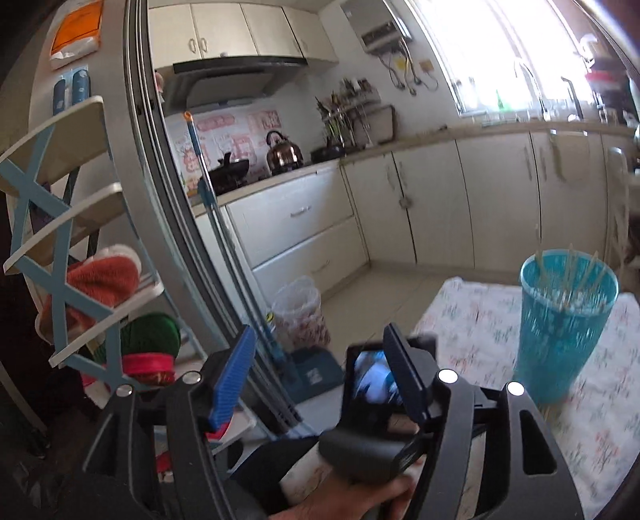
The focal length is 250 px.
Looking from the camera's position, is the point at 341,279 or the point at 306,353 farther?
the point at 341,279

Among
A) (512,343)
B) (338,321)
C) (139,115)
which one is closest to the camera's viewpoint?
(512,343)

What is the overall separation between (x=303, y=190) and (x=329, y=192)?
18.8 centimetres

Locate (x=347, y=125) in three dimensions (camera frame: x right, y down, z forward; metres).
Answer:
(0.188, -0.999, 1.495)

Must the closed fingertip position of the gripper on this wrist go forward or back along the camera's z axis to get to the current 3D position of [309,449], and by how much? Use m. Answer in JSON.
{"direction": "forward", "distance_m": 0.125}

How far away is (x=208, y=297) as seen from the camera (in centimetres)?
47.2

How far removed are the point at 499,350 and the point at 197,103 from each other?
1.64 meters

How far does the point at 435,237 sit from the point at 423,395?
1294 mm

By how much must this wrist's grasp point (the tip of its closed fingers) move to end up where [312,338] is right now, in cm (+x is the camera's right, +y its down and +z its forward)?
(-3.4, 25.6, 86.8)

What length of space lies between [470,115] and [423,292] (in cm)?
105.3

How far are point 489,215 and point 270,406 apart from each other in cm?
116.5

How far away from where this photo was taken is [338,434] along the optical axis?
0.15m

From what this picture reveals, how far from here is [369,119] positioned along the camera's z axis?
4.560 feet

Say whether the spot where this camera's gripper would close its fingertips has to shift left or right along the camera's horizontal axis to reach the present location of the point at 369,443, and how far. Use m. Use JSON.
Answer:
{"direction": "right", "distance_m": 0.033}

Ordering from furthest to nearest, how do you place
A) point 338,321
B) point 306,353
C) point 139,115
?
point 338,321
point 306,353
point 139,115

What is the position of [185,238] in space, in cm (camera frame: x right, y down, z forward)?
(-26.4, -6.0, 42.9)

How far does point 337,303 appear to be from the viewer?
136.9cm

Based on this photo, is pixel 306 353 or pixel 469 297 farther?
pixel 306 353

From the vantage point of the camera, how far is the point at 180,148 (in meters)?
1.11

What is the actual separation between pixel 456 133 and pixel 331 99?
1081mm

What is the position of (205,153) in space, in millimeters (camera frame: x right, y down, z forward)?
(-668, -672, 1214)

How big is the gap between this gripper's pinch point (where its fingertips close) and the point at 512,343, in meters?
0.30

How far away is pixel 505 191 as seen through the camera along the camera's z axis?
0.80 meters

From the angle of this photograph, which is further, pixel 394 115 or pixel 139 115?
pixel 394 115

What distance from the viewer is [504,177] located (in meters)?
0.77

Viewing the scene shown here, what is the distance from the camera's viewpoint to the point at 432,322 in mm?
367

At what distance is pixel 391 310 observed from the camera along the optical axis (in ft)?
3.65
